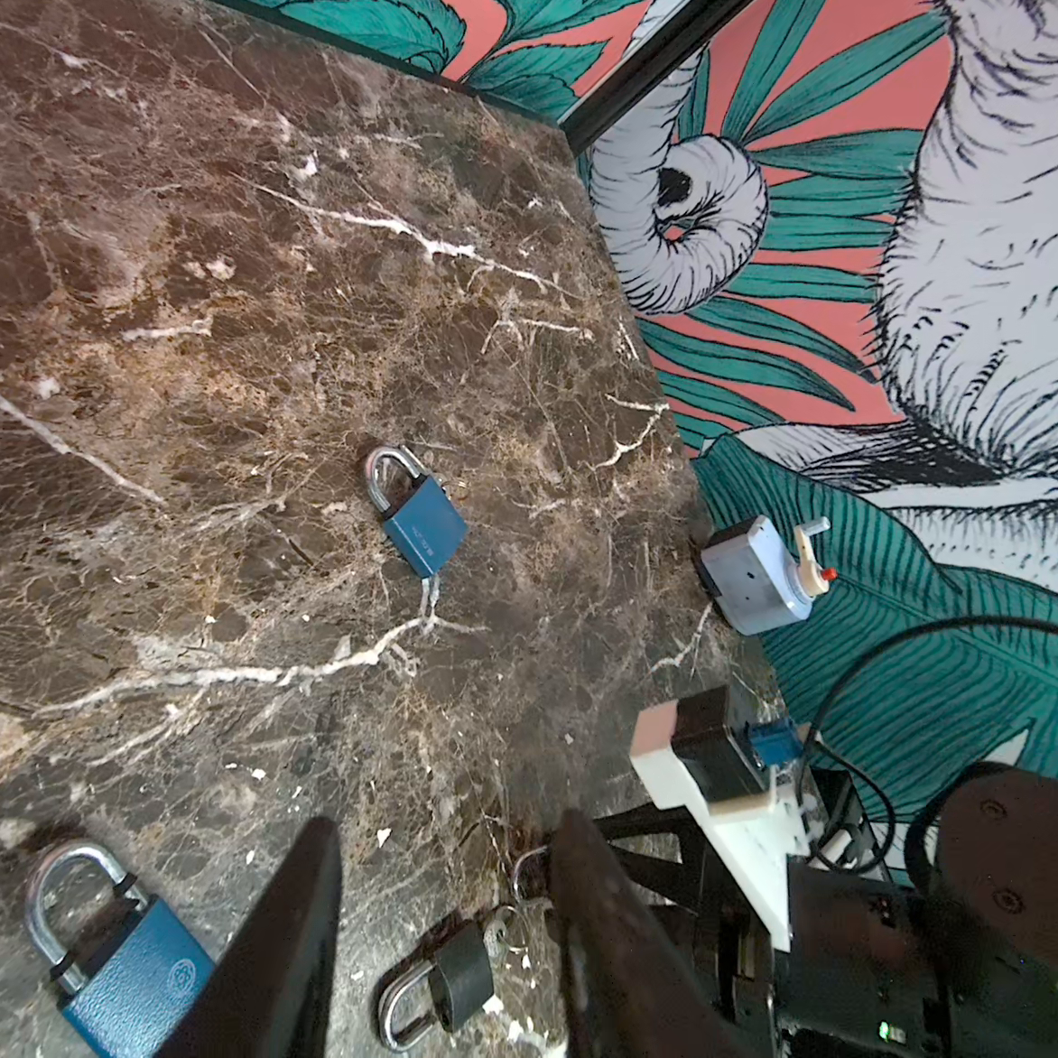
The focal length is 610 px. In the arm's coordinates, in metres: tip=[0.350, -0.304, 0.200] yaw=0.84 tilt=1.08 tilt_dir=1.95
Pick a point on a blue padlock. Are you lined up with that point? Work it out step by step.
Blue padlock: pixel (128, 999)
Where the gripper would land if it went straight down: (110, 830)
Gap right in the picture: about 0.012 m
Gap up in the picture: about -0.046 m
Picture right, in the arm's axes = (cos(yaw), sin(yaw)) = (cos(0.84), sin(0.84)) = (0.667, 0.745)
Picture up, in the arm's axes = (-sin(yaw), cos(yaw)) = (-0.745, 0.667)
Move = gap right * picture right + gap up * picture up = 0.012 * (0.667, 0.745) + (-0.046) * (-0.745, 0.667) = (0.042, -0.022) m
Target = tip + move = (0.350, -0.304) + (0.042, -0.022) = (0.392, -0.326) m
Distance to move = sqrt(0.042^2 + (-0.022)^2) = 0.047 m
Lined up (within 0.02 m)? 0.047 >= 0.02, so no
